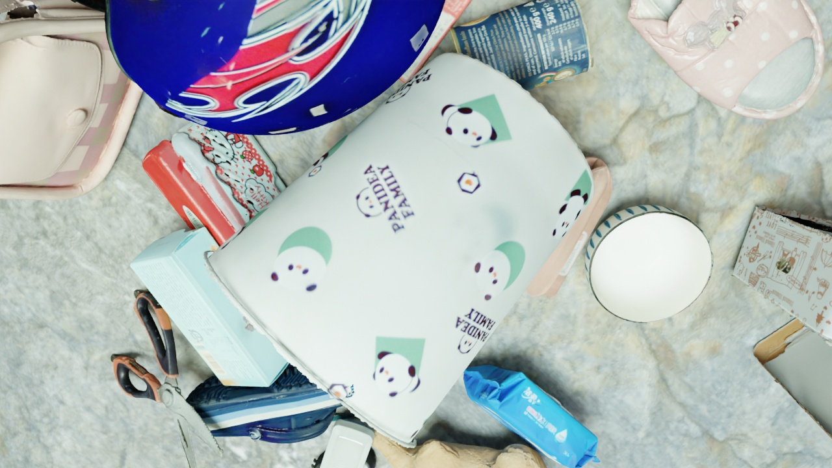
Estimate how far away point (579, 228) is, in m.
0.557
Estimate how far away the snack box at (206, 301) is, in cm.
60.5
